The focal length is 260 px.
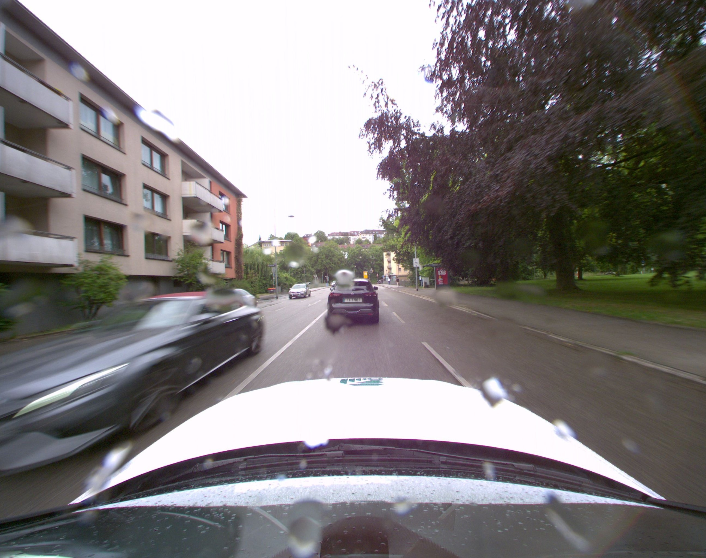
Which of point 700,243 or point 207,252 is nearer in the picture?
point 700,243

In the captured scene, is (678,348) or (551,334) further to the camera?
(551,334)

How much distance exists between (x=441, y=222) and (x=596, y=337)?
1073cm

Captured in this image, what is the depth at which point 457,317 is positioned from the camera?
32.7 feet

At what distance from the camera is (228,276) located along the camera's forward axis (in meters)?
26.5

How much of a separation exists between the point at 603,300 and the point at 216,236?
2506cm

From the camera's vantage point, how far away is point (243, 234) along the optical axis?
2935 centimetres

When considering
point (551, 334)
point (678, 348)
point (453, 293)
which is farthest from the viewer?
point (453, 293)

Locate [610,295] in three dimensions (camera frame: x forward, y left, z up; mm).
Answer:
(12287, -11740, -820)

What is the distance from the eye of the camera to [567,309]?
9593mm

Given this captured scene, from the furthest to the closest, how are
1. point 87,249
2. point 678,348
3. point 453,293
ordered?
point 453,293, point 87,249, point 678,348

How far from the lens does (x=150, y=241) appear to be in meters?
18.7

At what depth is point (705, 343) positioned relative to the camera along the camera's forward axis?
16.7 ft

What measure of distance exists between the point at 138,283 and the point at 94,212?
4444 millimetres

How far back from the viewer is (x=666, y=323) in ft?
22.1

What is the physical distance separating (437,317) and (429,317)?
0.31 meters

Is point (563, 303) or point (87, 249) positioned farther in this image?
point (87, 249)

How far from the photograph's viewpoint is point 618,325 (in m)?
6.98

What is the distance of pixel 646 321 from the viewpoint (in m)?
7.12

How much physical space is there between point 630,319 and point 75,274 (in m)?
20.9

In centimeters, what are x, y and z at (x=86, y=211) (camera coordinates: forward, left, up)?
(1212, 1245, 298)

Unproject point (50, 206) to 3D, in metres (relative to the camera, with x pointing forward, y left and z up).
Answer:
(10.61, 12.35, 2.80)

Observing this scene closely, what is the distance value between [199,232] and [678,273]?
24555mm
